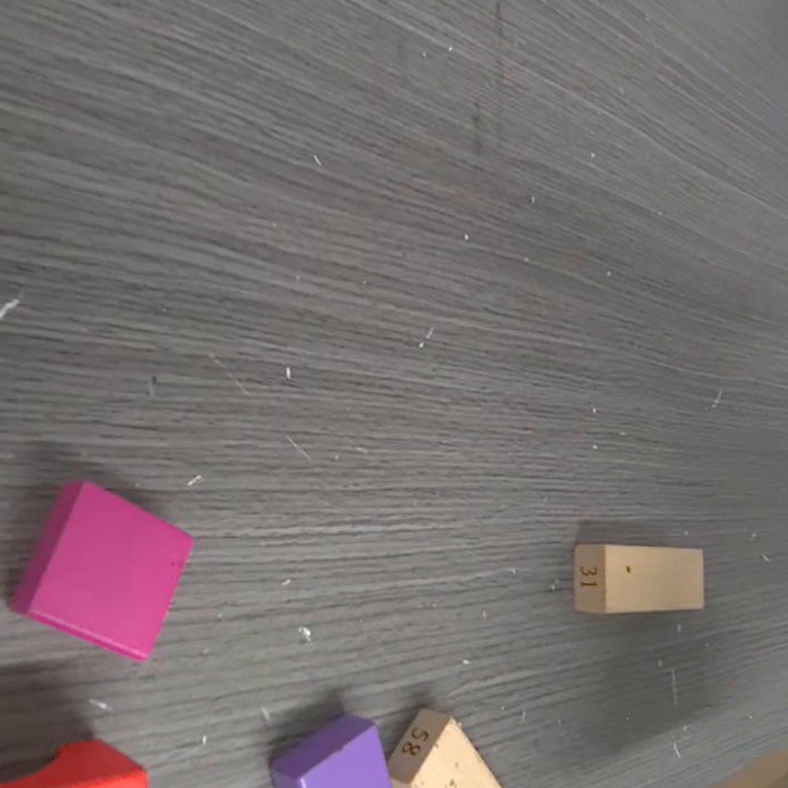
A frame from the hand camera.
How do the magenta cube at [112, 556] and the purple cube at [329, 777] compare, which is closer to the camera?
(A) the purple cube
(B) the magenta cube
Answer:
(B) the magenta cube
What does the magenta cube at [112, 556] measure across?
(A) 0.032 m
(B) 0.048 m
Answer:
(A) 0.032 m
